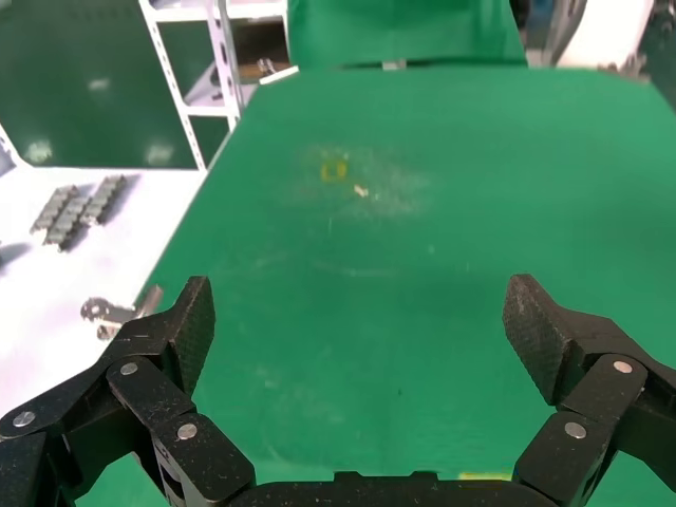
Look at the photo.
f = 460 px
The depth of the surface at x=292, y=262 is 19 inches.
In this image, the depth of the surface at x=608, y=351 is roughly 4 inches.
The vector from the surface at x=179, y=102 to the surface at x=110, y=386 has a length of 77 inches.
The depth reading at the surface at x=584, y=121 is 26 inches.
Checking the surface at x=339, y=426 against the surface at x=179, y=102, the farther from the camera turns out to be the surface at x=179, y=102.
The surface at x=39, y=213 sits 29 inches from the camera.
